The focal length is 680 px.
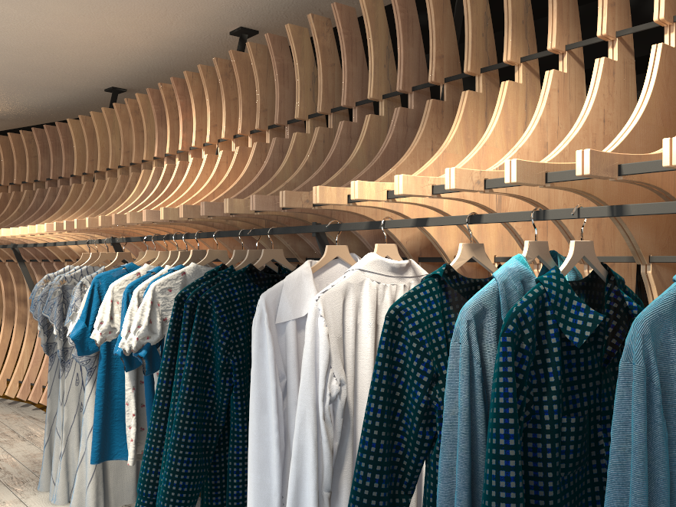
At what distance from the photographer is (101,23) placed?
417 cm

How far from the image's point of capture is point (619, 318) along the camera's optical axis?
5.29ft

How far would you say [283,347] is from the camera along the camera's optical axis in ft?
7.09

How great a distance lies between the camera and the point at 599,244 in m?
2.18

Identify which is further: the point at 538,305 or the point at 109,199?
the point at 109,199

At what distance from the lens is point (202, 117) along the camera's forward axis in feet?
14.3

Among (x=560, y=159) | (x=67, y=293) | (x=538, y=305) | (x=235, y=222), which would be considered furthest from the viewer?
(x=67, y=293)

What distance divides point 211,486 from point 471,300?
1.47 m

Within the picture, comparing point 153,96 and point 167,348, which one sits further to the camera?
point 153,96

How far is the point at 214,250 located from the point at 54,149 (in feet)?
12.6

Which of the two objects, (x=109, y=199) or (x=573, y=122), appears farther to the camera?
(x=109, y=199)

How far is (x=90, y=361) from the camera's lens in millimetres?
3442

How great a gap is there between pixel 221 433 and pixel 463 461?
1.28m

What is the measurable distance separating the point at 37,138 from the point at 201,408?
4.59 m

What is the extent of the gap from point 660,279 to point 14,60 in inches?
182

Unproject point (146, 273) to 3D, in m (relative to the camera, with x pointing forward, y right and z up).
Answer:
(3.16, -0.90, -0.09)

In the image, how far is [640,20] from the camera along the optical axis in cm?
405

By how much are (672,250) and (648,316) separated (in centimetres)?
101

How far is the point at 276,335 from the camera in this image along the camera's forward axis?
2.12 meters

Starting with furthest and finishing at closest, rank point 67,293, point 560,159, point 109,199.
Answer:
point 109,199, point 67,293, point 560,159

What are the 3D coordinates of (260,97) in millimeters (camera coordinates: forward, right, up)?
(3755, -431, 863)

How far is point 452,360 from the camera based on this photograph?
1.52 metres

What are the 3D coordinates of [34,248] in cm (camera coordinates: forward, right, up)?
(584, -263, 4)
